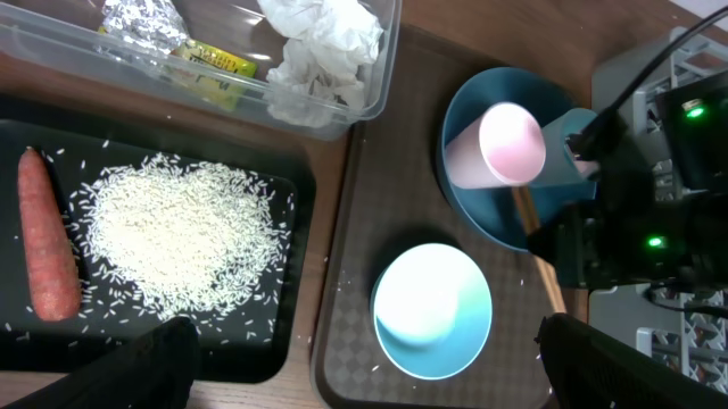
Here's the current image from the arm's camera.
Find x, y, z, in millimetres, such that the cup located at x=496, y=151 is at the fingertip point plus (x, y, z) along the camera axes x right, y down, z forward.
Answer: (124, -84, 255)
